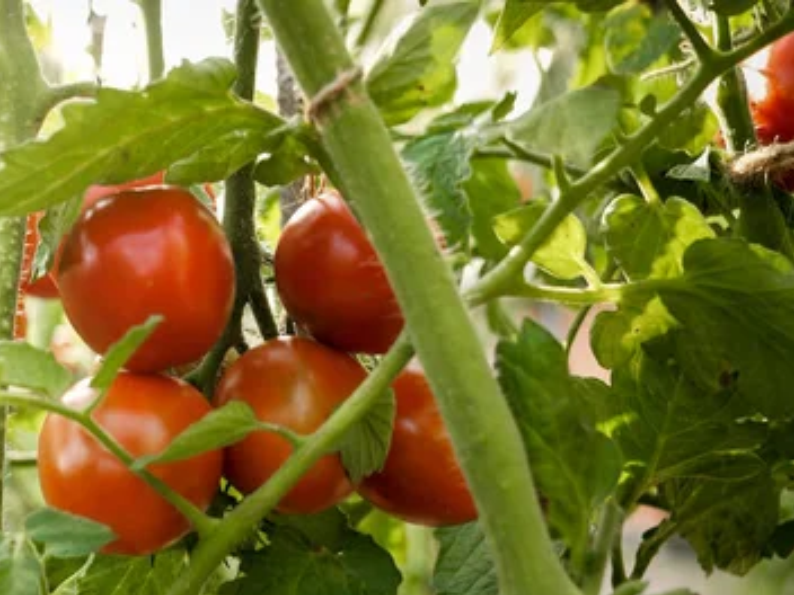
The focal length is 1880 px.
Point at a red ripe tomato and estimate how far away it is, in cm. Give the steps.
Location: (113, 478)
Edge pixels: (104, 551), (168, 377)
Apparent span = sqrt((168 - 104)^2 + (551 - 377)^2) = 185 px
Physical span ≈ 6.0 cm
Depth = focal length * physical span / apparent span = 1880 * 6.0 / 185 = 61.0 cm
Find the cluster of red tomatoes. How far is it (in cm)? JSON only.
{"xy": [195, 314], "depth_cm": 63.1}
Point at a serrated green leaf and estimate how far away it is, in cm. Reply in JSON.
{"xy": [122, 140], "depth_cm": 55.1}
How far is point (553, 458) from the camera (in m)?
0.534
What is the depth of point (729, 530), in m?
0.699
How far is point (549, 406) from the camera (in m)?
0.531
